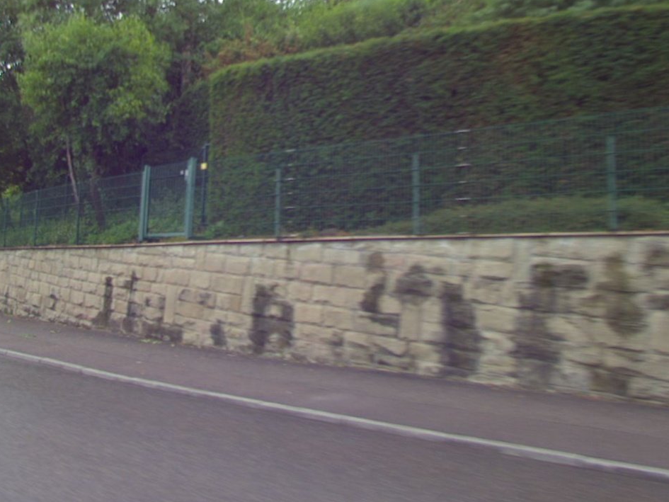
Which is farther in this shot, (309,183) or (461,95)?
(309,183)

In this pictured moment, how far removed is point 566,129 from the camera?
8981mm

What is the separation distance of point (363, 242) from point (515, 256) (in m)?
1.93

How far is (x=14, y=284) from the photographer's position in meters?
16.2

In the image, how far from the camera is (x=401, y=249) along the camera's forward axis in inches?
366

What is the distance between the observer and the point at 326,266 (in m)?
9.84

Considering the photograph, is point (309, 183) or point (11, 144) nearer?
point (309, 183)

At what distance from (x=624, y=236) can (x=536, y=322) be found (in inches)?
49.9

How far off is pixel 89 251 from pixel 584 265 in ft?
29.7

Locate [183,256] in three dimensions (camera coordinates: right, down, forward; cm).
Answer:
(-249, 9, 1147)

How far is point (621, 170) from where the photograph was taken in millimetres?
8308

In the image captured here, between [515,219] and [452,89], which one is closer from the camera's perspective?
[515,219]

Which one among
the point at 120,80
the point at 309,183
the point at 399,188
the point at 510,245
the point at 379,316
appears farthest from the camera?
the point at 120,80

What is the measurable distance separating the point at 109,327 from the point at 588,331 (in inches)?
322

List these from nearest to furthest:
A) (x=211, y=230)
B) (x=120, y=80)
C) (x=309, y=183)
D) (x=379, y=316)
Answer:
(x=379, y=316)
(x=309, y=183)
(x=211, y=230)
(x=120, y=80)

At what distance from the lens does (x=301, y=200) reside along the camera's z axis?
425 inches

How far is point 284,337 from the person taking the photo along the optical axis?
10163 millimetres

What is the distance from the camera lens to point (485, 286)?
28.7ft

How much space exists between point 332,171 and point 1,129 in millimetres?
12318

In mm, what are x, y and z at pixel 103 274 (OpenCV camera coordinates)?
(-4388, 440, 12961)

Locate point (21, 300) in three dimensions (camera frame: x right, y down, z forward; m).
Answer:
(-7.29, 1.15, 15.60)

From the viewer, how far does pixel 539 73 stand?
9.09 meters

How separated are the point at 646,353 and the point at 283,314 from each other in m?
4.46
